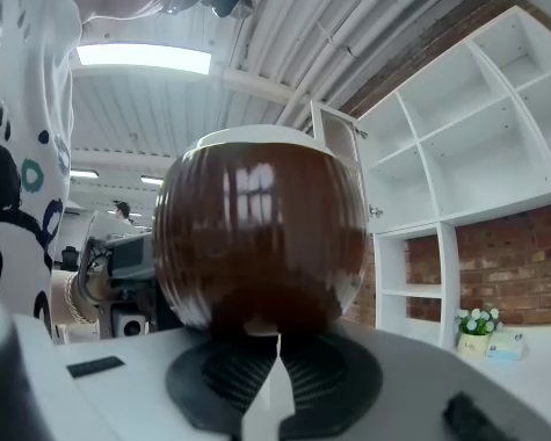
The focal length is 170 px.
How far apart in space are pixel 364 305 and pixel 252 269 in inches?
49.96

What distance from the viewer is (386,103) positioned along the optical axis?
0.709 meters

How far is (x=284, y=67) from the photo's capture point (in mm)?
1415

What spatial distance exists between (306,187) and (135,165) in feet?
12.531

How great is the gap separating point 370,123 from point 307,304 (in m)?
1.125

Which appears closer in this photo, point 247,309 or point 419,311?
point 247,309

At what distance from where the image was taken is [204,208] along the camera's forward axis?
0.064 metres

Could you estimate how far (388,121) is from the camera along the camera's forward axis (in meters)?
0.818

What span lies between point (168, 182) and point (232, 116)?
2.464 meters

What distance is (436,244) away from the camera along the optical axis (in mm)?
676

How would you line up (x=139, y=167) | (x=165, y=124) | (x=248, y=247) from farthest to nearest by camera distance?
(x=139, y=167), (x=165, y=124), (x=248, y=247)

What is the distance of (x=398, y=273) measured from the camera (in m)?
0.723

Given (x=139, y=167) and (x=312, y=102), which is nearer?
(x=312, y=102)

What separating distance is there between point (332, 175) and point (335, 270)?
0.139 feet

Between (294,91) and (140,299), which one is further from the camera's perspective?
(294,91)

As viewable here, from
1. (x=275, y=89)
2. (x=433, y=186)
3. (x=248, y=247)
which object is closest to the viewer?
(x=248, y=247)

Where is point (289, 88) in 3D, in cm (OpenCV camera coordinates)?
(14.5, -140.4, 161.2)

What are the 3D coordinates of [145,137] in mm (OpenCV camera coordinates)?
(-2061, -1321, 2269)

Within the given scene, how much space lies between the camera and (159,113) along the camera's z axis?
1867 mm

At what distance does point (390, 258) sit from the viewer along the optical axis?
0.713 meters

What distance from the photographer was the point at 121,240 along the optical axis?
4.37 inches

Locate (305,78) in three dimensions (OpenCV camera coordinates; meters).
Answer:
(0.243, -1.162, 1.194)

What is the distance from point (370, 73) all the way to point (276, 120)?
1299 mm
